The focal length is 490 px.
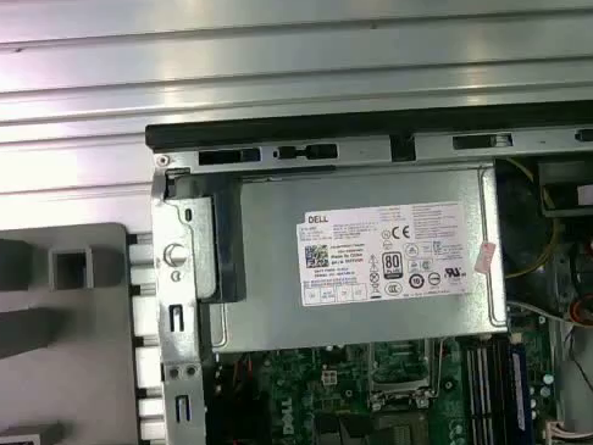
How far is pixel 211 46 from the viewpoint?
15.43 inches

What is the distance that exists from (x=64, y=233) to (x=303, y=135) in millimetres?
247

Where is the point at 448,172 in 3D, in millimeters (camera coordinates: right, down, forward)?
(70, -23, 222)

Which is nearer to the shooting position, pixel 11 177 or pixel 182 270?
pixel 182 270

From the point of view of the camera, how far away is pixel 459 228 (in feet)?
0.72

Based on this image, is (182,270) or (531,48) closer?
(182,270)

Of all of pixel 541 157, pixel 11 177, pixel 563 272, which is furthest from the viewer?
pixel 11 177

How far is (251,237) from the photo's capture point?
0.22 meters

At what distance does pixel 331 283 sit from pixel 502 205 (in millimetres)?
215

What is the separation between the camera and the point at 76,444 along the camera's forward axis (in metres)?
0.36

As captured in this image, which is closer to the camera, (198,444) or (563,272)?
(198,444)

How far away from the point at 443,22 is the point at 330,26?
3.60 inches

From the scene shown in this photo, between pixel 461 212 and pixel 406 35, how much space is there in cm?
22.5

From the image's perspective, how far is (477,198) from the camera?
0.22 meters

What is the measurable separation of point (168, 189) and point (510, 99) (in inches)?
11.75

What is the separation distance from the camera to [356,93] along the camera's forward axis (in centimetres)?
38.8

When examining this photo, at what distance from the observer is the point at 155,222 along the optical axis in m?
0.21

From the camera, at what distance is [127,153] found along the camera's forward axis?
1.262 feet

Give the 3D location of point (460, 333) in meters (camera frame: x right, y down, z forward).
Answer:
(0.075, 0.051, 0.217)

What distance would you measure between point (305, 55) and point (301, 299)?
0.24 m

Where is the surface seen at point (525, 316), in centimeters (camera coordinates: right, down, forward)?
(17.4, 7.1, 35.7)

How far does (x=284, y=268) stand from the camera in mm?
219

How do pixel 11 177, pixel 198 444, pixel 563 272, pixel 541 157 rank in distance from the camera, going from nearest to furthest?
pixel 198 444 < pixel 541 157 < pixel 563 272 < pixel 11 177
